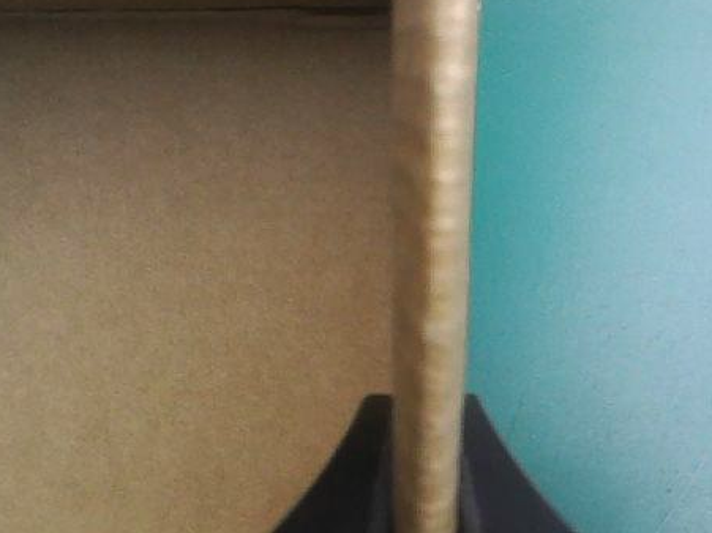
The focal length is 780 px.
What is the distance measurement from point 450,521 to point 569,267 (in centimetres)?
35.6

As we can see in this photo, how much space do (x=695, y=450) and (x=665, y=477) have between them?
0.019m

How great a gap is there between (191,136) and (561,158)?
0.307m

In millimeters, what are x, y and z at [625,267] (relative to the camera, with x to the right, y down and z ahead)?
(145, 1, 410)

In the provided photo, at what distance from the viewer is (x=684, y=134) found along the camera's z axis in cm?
42.8

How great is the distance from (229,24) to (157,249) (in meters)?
0.056

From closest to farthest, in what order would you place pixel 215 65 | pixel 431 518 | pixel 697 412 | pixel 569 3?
pixel 431 518 < pixel 215 65 < pixel 697 412 < pixel 569 3

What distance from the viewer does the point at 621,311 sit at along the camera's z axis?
0.402 meters

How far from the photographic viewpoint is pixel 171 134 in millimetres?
188

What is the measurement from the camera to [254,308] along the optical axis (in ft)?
0.613

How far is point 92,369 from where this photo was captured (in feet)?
0.648

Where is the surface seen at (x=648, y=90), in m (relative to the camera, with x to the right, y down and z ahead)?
(0.171, -0.103, 0.446)

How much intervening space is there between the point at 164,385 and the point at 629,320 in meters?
0.279

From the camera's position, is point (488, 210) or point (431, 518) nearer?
point (431, 518)

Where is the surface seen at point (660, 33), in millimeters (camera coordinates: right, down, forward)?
(183, -140, 457)

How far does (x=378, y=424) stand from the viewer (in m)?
0.106

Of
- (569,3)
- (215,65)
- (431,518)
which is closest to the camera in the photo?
(431,518)

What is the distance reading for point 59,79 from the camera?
7.61 inches

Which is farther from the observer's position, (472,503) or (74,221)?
(74,221)

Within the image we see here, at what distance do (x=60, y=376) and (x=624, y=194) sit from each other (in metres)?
0.324

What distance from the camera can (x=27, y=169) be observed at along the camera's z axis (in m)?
0.198

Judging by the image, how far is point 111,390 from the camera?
19.7cm

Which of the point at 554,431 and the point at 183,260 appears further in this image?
the point at 554,431
